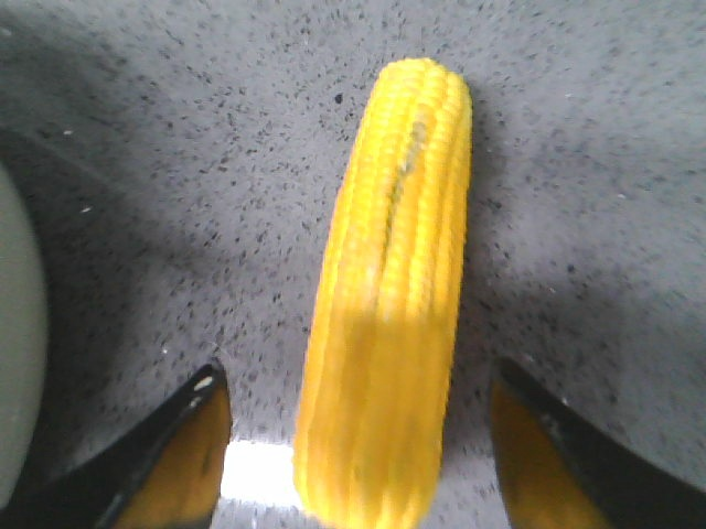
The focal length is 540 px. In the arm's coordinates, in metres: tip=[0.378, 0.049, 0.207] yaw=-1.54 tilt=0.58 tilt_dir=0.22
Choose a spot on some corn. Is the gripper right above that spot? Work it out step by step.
Corn: pixel (386, 311)
Where the gripper would land: (379, 389)
Offset right in the picture: about 0.004 m
Offset up in the picture: about 0.023 m
Picture right, in the arm's axes = (cos(yaw), sin(yaw)) = (cos(-1.54), sin(-1.54)) = (0.031, -1.000)
Picture up, in the arm's axes = (-sin(yaw), cos(yaw)) = (1.000, 0.031)
Move = offset right * picture right + offset up * picture up = 0.004 * (0.031, -1.000) + 0.023 * (1.000, 0.031) = (0.023, -0.003) m
Target = tip + move = (0.378, 0.049) + (0.023, -0.003) = (0.401, 0.046) m
Distance to move = sqrt(0.023^2 + (-0.003)^2) = 0.023 m
Lined up (within 0.02 m)? 0.023 >= 0.02, so no
